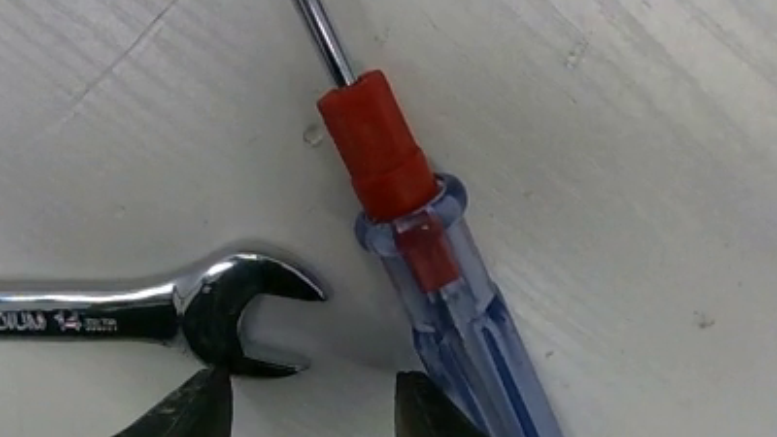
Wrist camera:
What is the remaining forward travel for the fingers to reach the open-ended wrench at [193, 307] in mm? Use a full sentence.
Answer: In the gripper's forward direction, the gap from the tips to the open-ended wrench at [193, 307] measures 11mm.
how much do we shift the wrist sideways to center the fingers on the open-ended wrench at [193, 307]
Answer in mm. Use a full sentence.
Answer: The left/right gap between the gripper fingers and the open-ended wrench at [193, 307] measures 22mm to the left.
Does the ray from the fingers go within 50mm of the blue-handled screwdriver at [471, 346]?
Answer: yes
